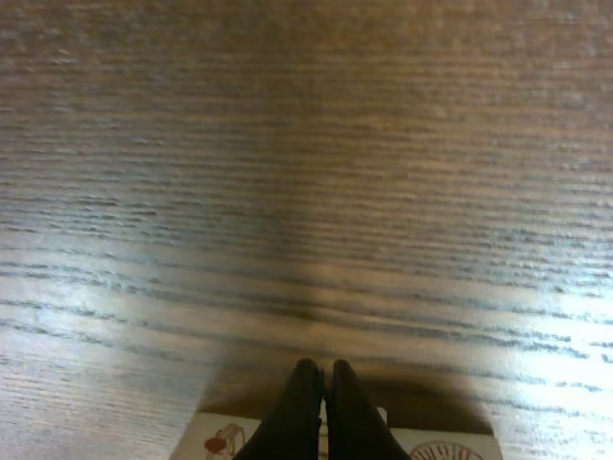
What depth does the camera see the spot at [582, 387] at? ~10.3 centimetres
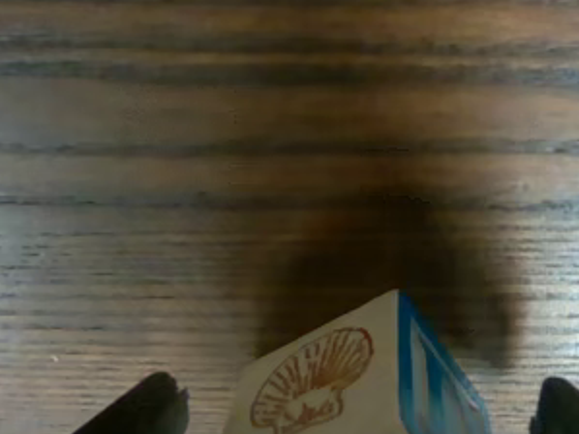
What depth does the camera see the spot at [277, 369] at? ~10.1 centimetres
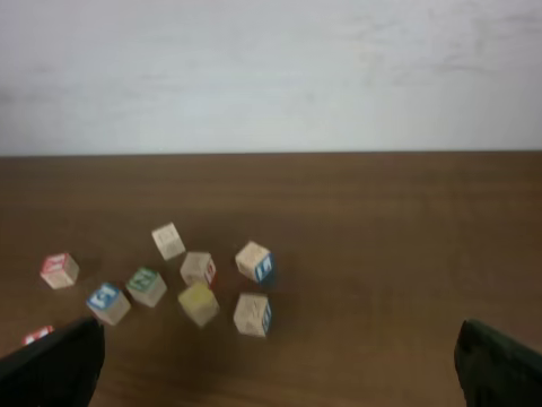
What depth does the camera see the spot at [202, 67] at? ~57.9 centimetres
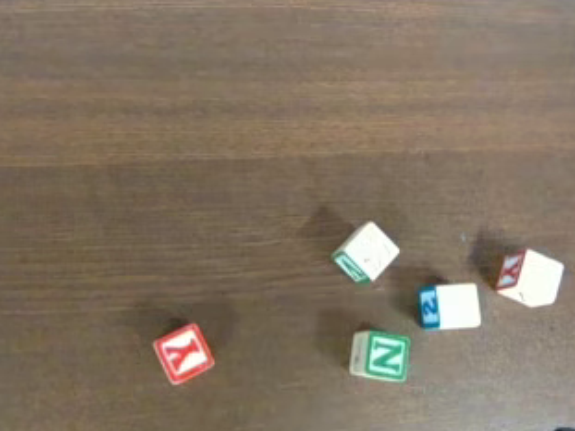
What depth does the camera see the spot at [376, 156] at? ~47.4 centimetres
